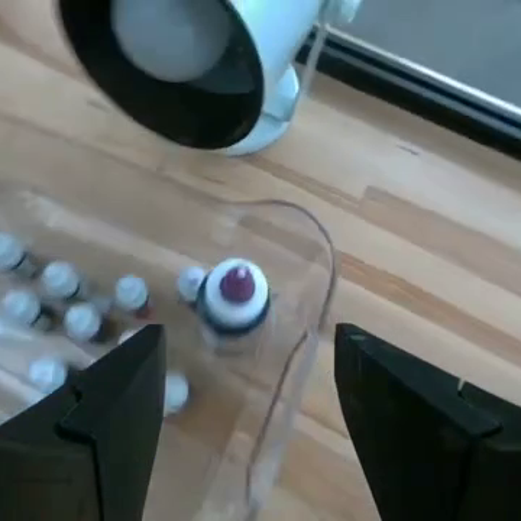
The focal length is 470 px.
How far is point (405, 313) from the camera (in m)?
0.304
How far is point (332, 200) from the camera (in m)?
0.328
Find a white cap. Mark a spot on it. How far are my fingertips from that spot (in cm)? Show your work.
Where the fingertips would meet: at (256, 342), depth ≈ 10.9 cm
White cap: at (60, 275), depth ≈ 26.2 cm
Ahead = object depth - fingertip depth = 26.2 - 10.9 = 15.3 cm
Right of the fingertips ≈ -9.5 cm
Down from the fingertips ≈ -1.1 cm
Straight-line distance = √(ahead² + right² + down²) = √(15.3² + (-9.5)² + (-1.1)²) = 18.0 cm
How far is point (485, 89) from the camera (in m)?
0.396
